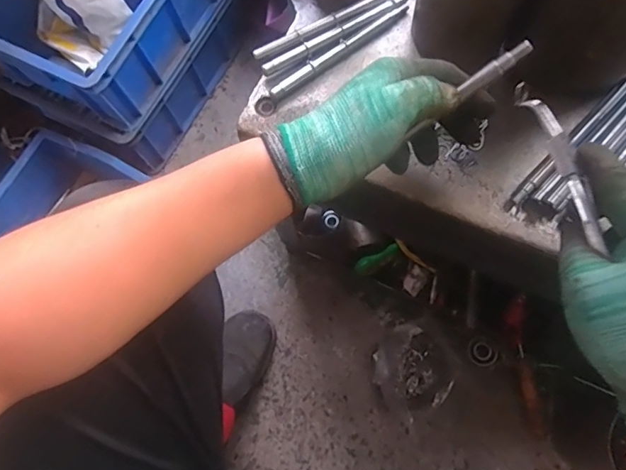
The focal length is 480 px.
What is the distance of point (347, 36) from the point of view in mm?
454

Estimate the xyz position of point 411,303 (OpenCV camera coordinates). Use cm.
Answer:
(16.6, 11.3, 81.3)

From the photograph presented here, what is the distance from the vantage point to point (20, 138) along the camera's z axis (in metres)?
0.867

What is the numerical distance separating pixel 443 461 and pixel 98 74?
766mm

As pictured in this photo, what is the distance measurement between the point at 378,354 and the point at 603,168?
0.523 m

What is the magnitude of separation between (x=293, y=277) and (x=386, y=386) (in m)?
0.239

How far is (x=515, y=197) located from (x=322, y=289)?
47.9 cm

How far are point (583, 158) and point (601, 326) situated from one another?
0.351 ft

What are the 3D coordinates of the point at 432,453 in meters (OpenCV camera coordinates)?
(0.186, 0.337, 0.769)

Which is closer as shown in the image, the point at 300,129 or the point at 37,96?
the point at 300,129

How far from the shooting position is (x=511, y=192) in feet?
1.354

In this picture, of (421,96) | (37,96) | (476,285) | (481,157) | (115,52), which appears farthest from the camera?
(37,96)

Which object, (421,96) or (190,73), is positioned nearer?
(421,96)

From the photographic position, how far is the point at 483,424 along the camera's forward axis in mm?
766

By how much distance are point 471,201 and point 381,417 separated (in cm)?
48.7

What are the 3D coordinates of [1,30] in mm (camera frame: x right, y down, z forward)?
(-516, -340, 787)

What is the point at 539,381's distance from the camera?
0.752 metres

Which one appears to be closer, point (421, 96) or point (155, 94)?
point (421, 96)

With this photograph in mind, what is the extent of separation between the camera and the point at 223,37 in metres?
0.881

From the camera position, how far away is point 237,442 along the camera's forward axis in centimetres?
78.6

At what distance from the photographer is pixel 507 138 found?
422 mm

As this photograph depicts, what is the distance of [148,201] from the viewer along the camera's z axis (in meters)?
0.310

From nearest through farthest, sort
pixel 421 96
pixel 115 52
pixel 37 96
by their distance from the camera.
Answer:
pixel 421 96
pixel 115 52
pixel 37 96
